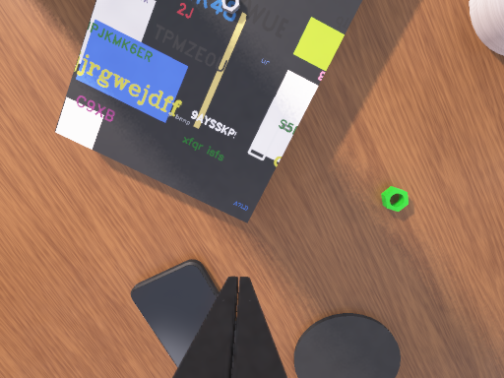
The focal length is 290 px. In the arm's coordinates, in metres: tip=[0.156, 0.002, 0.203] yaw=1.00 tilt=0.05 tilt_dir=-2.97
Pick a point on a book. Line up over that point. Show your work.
Book: at (201, 89)
Where the gripper would land: (249, 212)
Gap right in the image ≈ -0.031 m
Gap up in the image ≈ 0.091 m
Image right, in the arm's axes = (cos(yaw), sin(yaw)) = (cos(1.00), sin(1.00)) = (0.540, 0.841)
Image up, in the arm's axes = (-sin(yaw), cos(yaw)) = (-0.841, 0.540)
Move = gap right * image right + gap up * image up = -0.031 * (0.540, 0.841) + 0.091 * (-0.841, 0.540) = (-0.093, 0.023) m
Target = tip + move = (0.156, 0.002) + (-0.093, 0.023) = (0.063, 0.025) m
Length of the move = sqrt((-0.093)^2 + 0.023^2) = 0.096 m
Lined up before moving (within 0.02 m)? 0.096 >= 0.02, so no
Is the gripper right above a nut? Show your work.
Nut: at (401, 201)
Where the gripper would land: (249, 212)
Gap right in the image ≈ 0.115 m
Gap up in the image ≈ 0.015 m
Image right, in the arm's axes = (cos(yaw), sin(yaw)) = (cos(1.00), sin(1.00)) = (0.540, 0.841)
Image up, in the arm's axes = (-sin(yaw), cos(yaw)) = (-0.841, 0.540)
Move = gap right * image right + gap up * image up = 0.115 * (0.540, 0.841) + 0.015 * (-0.841, 0.540) = (0.049, 0.105) m
Target = tip + move = (0.156, 0.002) + (0.049, 0.105) = (0.205, 0.107) m
Length of the move = sqrt(0.049^2 + 0.105^2) = 0.116 m
Lined up (within 0.02 m)? 0.116 >= 0.02, so no
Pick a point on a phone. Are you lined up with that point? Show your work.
Phone: at (176, 304)
Where the gripper would land: (249, 212)
Gap right in the image ≈ -0.059 m
Gap up in the image ≈ -0.081 m
Image right, in the arm's axes = (cos(yaw), sin(yaw)) = (cos(1.00), sin(1.00)) = (0.540, 0.841)
Image up, in the arm's axes = (-sin(yaw), cos(yaw)) = (-0.841, 0.540)
Move = gap right * image right + gap up * image up = -0.059 * (0.540, 0.841) + (-0.081) * (-0.841, 0.540) = (0.036, -0.093) m
Target = tip + move = (0.156, 0.002) + (0.036, -0.093) = (0.192, -0.091) m
Length of the move = sqrt(0.036^2 + (-0.093)^2) = 0.100 m
Lined up (within 0.02 m)? 0.100 >= 0.02, so no
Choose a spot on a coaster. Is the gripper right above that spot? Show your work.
Coaster: at (346, 348)
Where the gripper would land: (249, 212)
Gap right in the image ≈ 0.088 m
Gap up in the image ≈ -0.120 m
Image right, in the arm's axes = (cos(yaw), sin(yaw)) = (cos(1.00), sin(1.00)) = (0.540, 0.841)
Image up, in the arm's axes = (-sin(yaw), cos(yaw)) = (-0.841, 0.540)
Move = gap right * image right + gap up * image up = 0.088 * (0.540, 0.841) + (-0.120) * (-0.841, 0.540) = (0.148, 0.009) m
Target = tip + move = (0.156, 0.002) + (0.148, 0.009) = (0.304, 0.011) m
Length of the move = sqrt(0.148^2 + 0.009^2) = 0.148 m
Lined up (within 0.02 m)? 0.148 >= 0.02, so no
